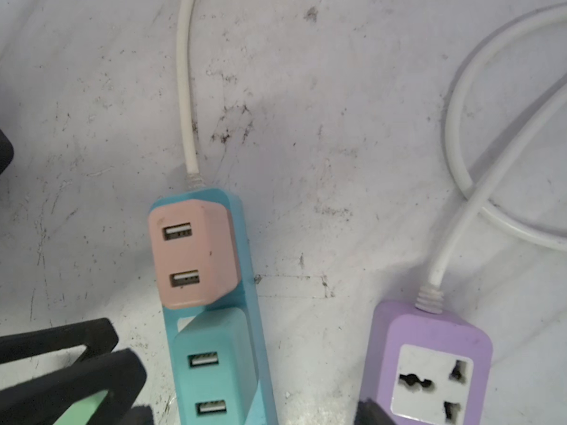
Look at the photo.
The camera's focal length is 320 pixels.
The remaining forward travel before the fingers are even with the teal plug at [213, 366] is 0.031 m.
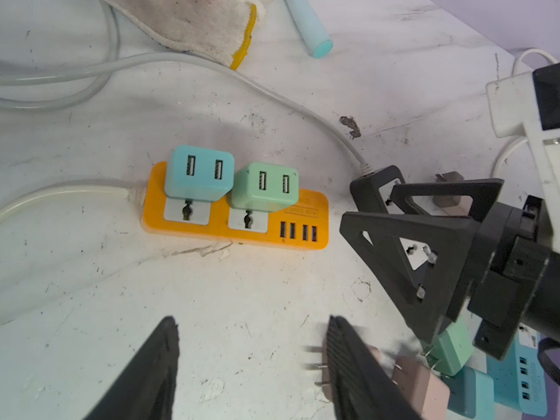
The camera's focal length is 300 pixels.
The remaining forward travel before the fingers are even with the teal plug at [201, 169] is 0.106 m.
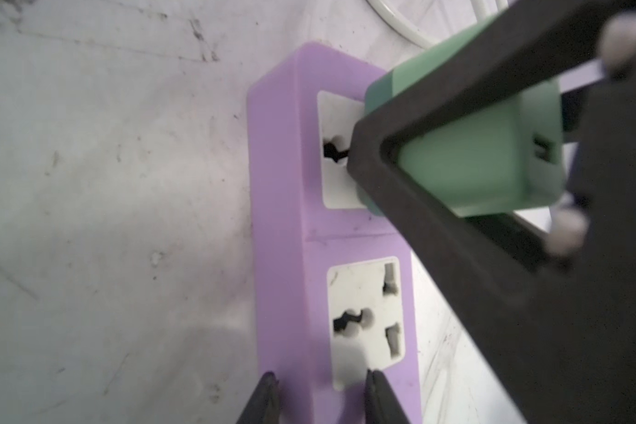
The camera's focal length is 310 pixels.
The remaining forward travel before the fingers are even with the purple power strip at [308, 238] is 0.015 m.
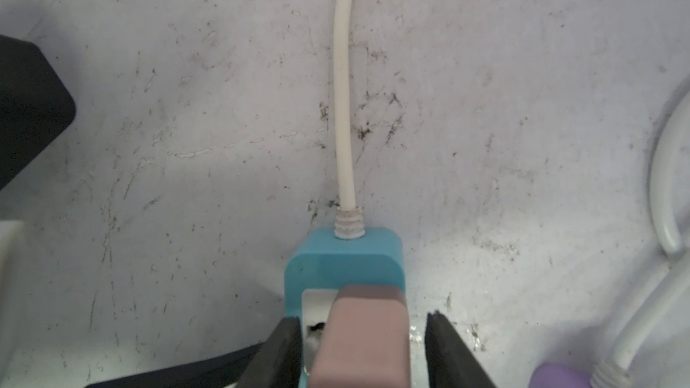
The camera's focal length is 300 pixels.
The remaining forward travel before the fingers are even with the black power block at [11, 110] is 0.068 m.
